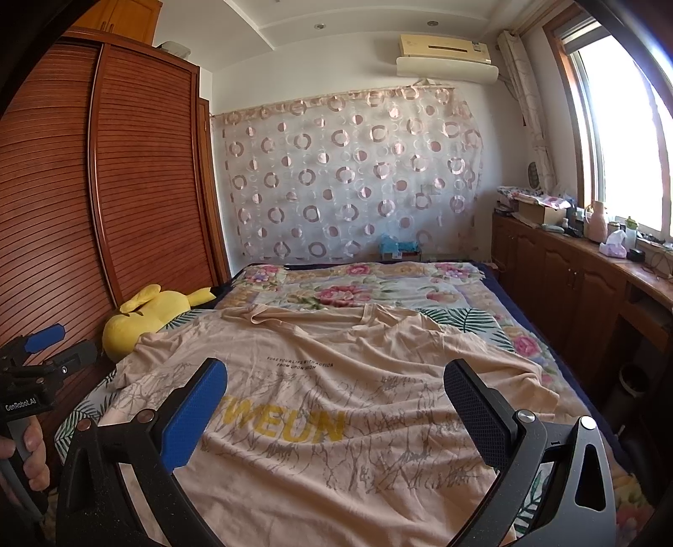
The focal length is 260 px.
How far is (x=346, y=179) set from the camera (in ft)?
6.562

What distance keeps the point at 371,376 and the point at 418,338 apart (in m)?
0.103

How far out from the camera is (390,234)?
6.942ft

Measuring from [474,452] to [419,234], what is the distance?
6.762 feet

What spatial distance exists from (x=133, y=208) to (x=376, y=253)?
1828 millimetres

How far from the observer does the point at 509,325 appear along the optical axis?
2.613 ft

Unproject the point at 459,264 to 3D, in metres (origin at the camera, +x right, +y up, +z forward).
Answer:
(0.772, 0.139, 1.462)

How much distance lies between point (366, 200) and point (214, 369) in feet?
6.916

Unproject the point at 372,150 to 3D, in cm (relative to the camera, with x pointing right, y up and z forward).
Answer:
(30.8, 109.7, 188.1)

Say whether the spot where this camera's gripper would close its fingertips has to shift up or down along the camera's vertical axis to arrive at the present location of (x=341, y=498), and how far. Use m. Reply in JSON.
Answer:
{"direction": "down", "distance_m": 0.142}

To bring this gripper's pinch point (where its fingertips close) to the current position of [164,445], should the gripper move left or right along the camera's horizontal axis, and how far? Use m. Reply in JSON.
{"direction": "left", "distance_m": 0.051}

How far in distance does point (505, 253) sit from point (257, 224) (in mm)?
2143

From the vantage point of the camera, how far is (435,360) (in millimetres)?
313

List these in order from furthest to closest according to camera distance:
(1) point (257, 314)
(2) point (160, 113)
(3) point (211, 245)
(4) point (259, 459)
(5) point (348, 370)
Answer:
1. (3) point (211, 245)
2. (2) point (160, 113)
3. (1) point (257, 314)
4. (5) point (348, 370)
5. (4) point (259, 459)

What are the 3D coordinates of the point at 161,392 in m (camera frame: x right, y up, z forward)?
(-0.255, -0.156, 0.297)

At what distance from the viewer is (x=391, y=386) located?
28.6 cm

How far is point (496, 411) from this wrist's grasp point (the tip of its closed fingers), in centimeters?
8.2

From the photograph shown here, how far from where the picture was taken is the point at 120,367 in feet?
1.132

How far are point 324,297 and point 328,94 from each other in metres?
1.736

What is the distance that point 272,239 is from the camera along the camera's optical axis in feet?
7.444

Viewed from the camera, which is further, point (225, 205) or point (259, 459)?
point (225, 205)

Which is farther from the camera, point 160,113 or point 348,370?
point 160,113

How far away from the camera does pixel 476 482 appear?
148mm

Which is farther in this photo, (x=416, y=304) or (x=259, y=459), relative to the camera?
(x=416, y=304)

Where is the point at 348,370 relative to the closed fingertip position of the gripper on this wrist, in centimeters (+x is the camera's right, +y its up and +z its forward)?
(1.7, -7.3, 20.0)

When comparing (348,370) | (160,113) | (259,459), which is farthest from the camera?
(160,113)

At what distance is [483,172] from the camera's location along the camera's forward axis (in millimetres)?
1768
